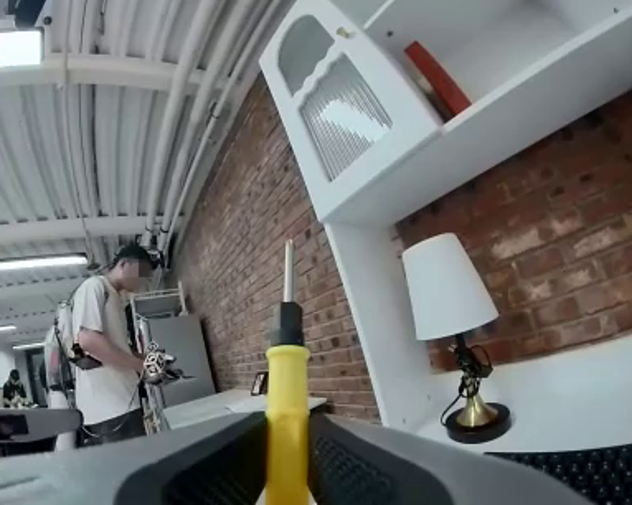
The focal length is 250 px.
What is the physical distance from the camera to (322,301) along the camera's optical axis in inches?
40.22

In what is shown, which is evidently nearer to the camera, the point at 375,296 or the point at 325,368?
the point at 375,296

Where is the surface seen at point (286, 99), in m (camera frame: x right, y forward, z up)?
(-0.074, 0.649, 0.421)

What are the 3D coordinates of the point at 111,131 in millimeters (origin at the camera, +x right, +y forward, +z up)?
(-1616, 1612, 1064)

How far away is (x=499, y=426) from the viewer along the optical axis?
33.2 cm

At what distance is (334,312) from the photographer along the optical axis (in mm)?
973

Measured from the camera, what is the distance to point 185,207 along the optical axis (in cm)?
241.8

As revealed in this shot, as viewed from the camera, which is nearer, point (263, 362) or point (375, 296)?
point (375, 296)

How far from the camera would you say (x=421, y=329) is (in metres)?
0.435

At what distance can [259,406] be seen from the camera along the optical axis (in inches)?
40.35

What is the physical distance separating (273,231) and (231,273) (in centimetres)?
61.2

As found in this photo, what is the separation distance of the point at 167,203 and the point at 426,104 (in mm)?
2363

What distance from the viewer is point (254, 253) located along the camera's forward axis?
1.447m

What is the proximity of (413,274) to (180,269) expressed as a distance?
3.081 m

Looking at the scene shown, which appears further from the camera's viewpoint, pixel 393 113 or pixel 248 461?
pixel 393 113

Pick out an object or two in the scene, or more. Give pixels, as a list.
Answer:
- red book (439,78)

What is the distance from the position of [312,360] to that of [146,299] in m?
2.363

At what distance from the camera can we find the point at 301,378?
105 millimetres
